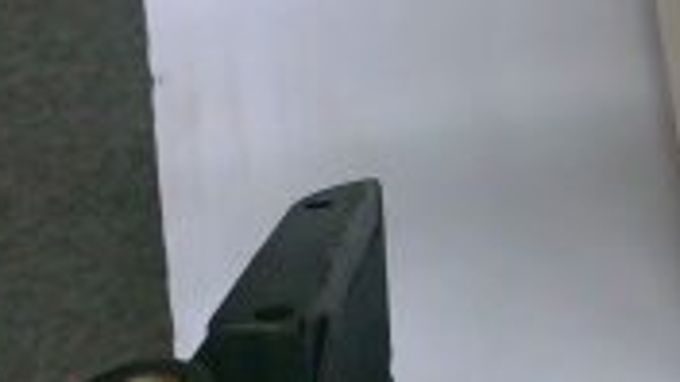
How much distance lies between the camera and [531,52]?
0.715 ft

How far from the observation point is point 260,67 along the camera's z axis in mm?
226

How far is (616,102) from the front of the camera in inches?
8.37

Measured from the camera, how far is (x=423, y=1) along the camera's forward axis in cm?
22.4

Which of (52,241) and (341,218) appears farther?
(52,241)

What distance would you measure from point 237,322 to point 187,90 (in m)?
0.15

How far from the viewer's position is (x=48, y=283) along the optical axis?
35.39 inches

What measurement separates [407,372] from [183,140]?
0.264 feet

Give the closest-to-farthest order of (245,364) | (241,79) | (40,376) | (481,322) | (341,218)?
1. (245,364)
2. (341,218)
3. (481,322)
4. (241,79)
5. (40,376)

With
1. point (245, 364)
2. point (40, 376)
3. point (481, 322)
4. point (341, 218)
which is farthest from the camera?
point (40, 376)

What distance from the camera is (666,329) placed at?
0.20 m

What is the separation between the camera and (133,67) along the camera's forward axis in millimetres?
934

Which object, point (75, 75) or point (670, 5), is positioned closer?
point (670, 5)

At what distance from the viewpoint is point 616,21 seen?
0.710 feet

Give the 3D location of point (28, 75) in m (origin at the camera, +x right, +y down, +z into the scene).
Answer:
(-0.305, -0.113, 0.947)

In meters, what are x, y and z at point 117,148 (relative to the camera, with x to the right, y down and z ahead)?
(-0.216, -0.040, 0.918)

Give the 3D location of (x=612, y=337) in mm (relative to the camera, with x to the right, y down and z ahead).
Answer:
(68, 36, 200)

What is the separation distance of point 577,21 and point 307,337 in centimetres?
16.4

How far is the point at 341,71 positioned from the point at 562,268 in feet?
0.25

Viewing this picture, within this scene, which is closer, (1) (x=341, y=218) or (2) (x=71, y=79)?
(1) (x=341, y=218)

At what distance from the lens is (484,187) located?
21.2cm

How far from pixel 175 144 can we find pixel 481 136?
7.6 cm
